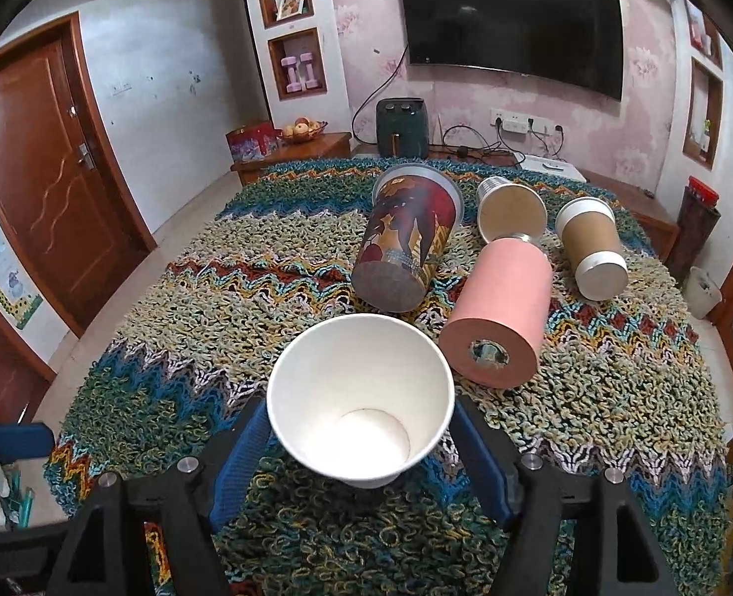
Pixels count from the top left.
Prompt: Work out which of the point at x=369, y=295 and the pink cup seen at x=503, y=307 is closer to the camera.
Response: pink cup seen at x=503, y=307

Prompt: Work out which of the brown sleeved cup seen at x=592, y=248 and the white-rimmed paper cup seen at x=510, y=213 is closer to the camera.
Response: brown sleeved cup

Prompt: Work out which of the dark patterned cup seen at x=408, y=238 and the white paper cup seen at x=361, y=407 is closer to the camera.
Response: white paper cup

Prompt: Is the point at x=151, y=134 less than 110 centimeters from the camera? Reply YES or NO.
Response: NO.

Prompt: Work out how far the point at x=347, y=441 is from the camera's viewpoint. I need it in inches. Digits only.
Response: 6

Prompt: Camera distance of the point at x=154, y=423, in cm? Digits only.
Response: 19

